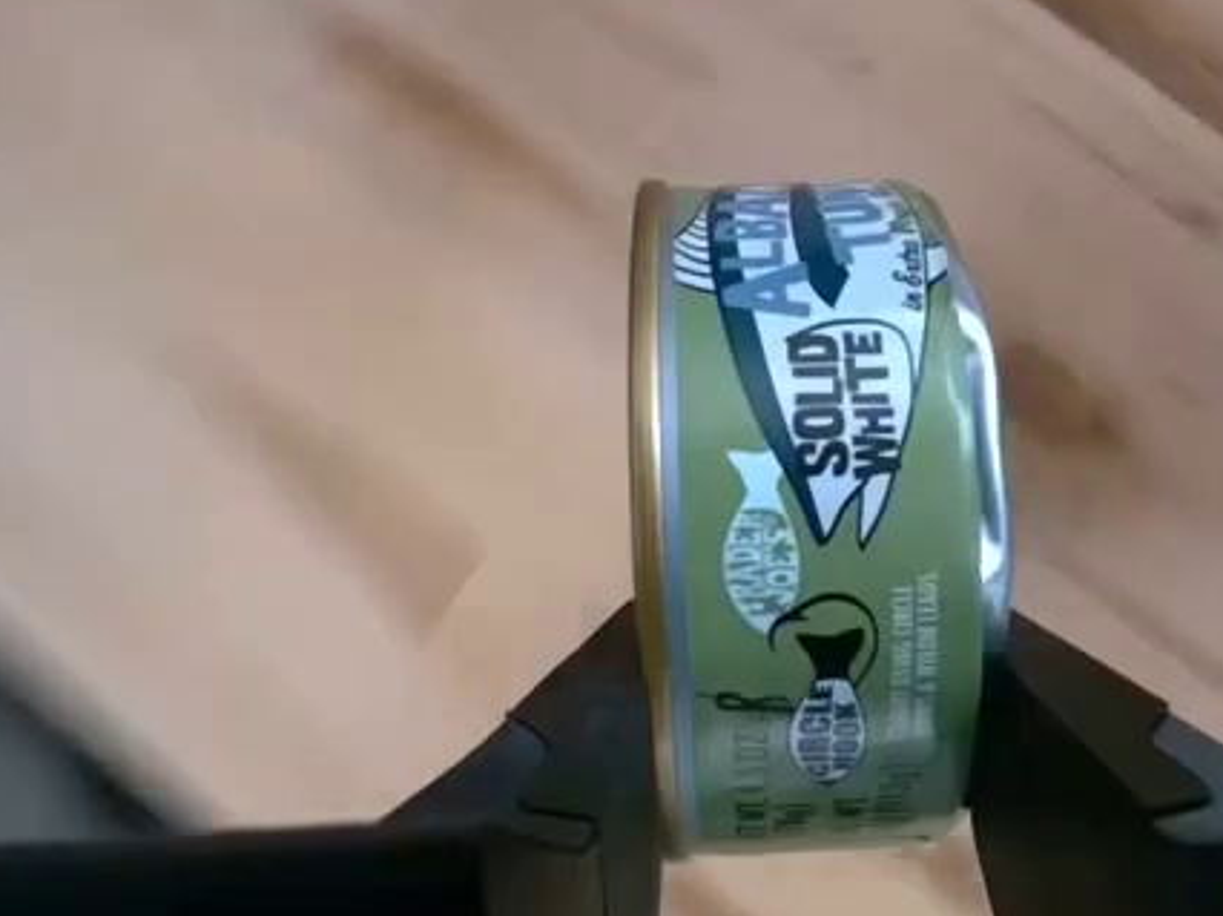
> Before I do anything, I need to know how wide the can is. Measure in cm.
Around 3.4 cm
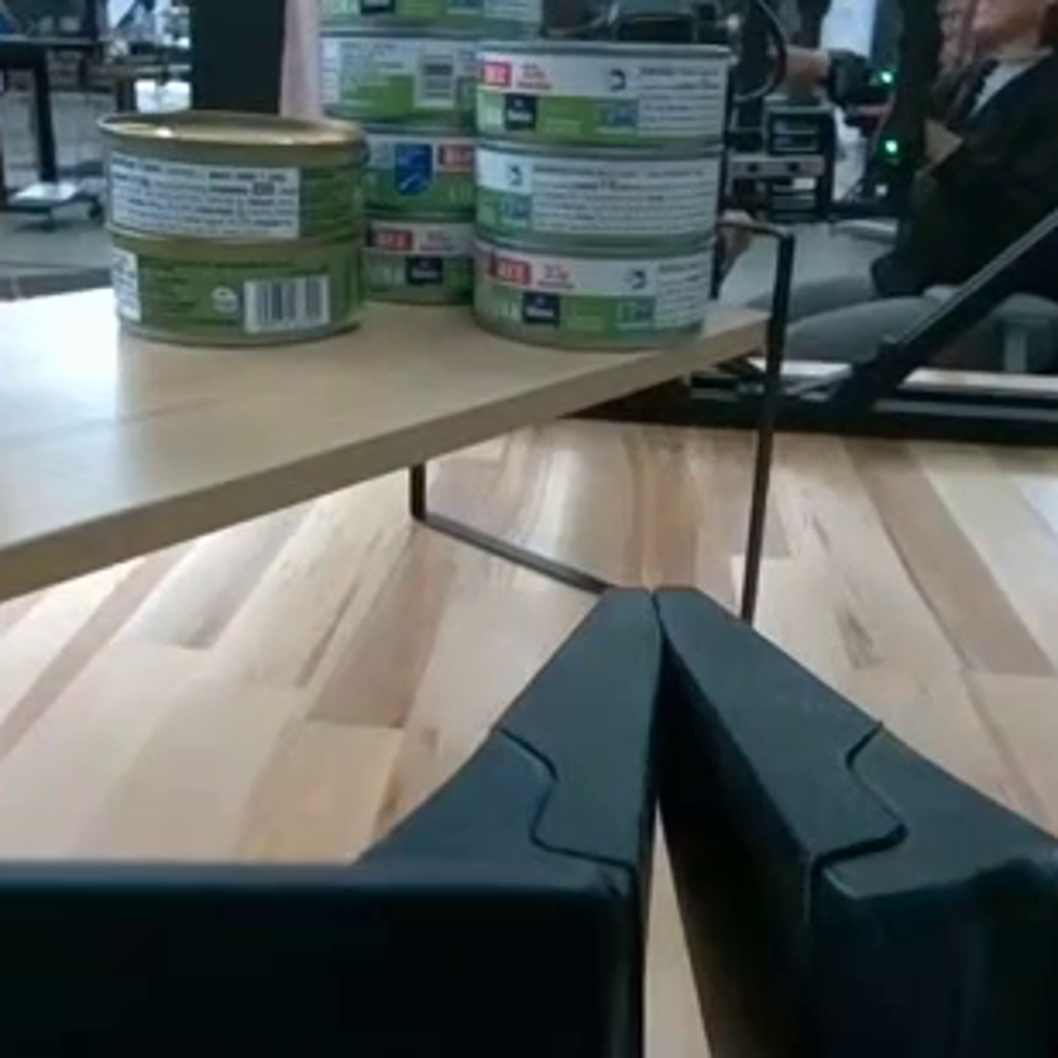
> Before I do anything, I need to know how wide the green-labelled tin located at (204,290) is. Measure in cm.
Around 3.0 cm
